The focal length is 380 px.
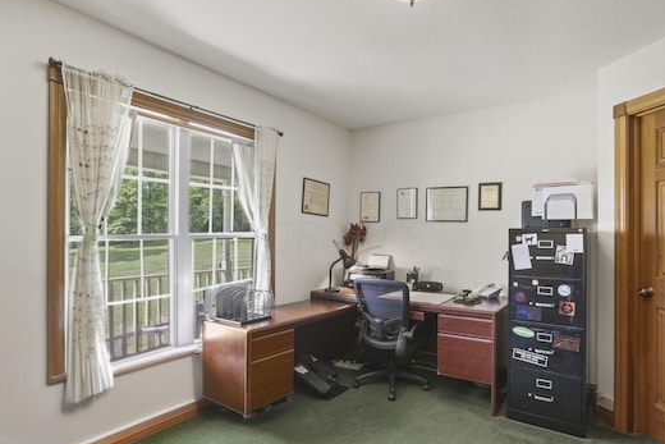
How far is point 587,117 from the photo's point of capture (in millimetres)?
3009

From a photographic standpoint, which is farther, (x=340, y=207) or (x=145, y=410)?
(x=340, y=207)

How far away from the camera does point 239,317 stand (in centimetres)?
265

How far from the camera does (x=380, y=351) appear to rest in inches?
120

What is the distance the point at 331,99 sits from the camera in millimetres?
3435

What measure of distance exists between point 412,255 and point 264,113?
6.50 feet

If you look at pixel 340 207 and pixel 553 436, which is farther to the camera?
pixel 340 207

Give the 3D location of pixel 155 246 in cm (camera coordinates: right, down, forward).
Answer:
(-122, 17, 266)

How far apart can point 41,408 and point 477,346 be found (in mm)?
2676

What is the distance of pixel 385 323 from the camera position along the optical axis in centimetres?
296

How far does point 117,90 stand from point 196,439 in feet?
7.08

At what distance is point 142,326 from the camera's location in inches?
105

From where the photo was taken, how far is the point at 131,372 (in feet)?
7.72

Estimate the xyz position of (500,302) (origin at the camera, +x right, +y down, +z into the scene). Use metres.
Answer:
(1.36, 0.65, 3.00)

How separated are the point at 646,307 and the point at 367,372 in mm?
2113

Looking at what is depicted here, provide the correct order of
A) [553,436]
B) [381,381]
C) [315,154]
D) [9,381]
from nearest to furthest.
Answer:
[9,381] < [553,436] < [381,381] < [315,154]

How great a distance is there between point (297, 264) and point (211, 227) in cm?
95

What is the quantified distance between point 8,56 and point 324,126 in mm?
2555

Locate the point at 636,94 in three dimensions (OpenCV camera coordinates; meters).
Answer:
(1.96, -0.82, 2.41)

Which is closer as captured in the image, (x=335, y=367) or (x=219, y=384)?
(x=219, y=384)

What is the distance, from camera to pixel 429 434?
240cm

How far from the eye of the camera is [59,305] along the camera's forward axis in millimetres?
2060

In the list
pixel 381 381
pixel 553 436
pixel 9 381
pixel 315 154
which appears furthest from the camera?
pixel 315 154
